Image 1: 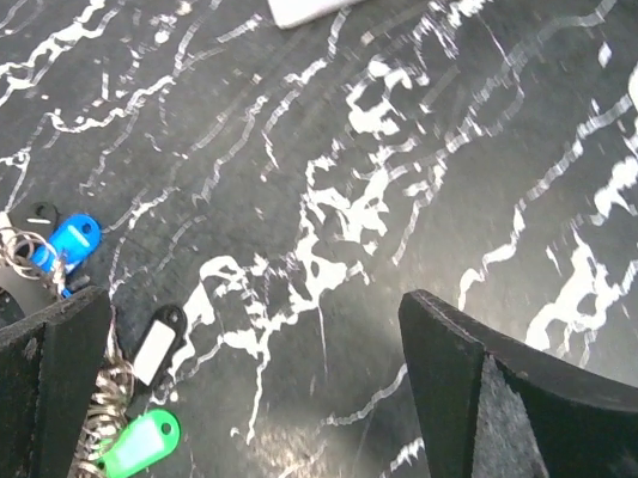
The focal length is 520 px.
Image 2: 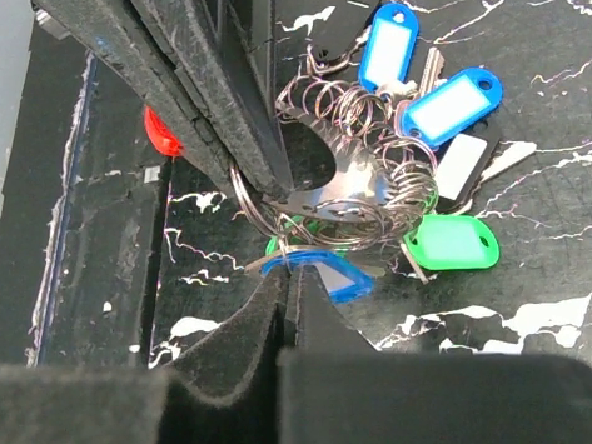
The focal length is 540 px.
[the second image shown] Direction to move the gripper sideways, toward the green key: right.
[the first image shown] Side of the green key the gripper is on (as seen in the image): right
